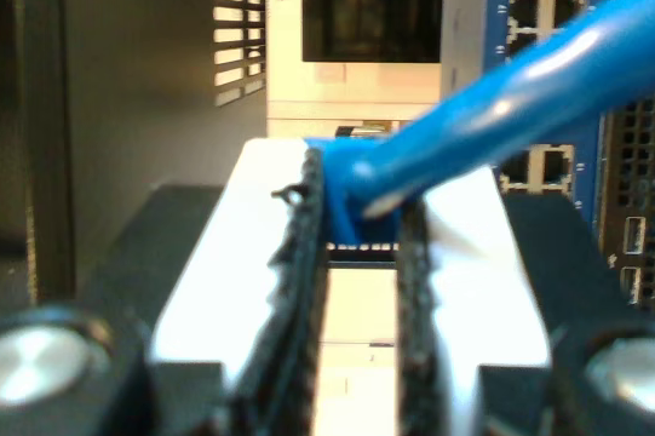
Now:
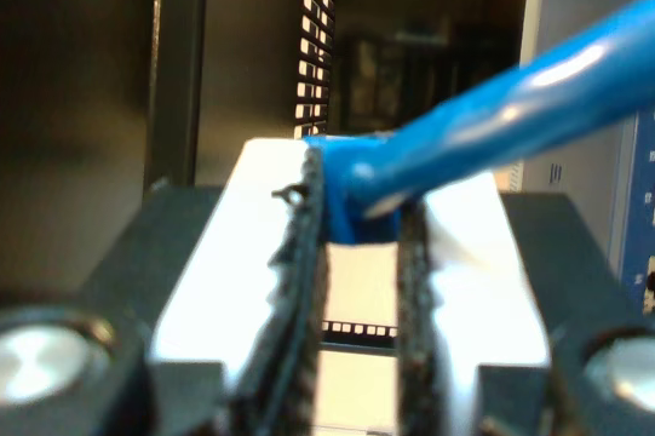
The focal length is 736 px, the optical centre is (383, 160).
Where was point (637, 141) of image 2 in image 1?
[482, 38]
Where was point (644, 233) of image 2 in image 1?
hidden
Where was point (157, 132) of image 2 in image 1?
[25, 60]
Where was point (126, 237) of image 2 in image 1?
on the gripper
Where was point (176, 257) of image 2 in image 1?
on the gripper
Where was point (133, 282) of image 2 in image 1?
on the gripper
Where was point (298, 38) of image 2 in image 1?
out of view
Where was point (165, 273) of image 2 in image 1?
on the gripper
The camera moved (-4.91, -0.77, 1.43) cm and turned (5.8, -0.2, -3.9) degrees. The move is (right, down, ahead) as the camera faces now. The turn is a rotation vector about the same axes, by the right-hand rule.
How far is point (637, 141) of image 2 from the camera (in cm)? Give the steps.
Match in image 1: (482, 38)
Lens distortion: small
Corrected for the turn = (482, 38) rotated by (-5.8, 0.2, 3.9) degrees = (489, 120)
Parallax in x = 489 - 637 = -148 px
Pixels from centre = 489 - 383 = 106 px
Depth = (focal length * move right - pixels from centre * move ahead) / parallax = (736 * (-4.91) - 106 * 1.43) / (-148) = (-3613.76 - 151.58) / (-148) = -3765.34 / (-148) = 25.4 cm
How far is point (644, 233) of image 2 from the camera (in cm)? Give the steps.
Match in image 1: hidden, so can't triangulate
Estimated depth ≈ 25.9 cm
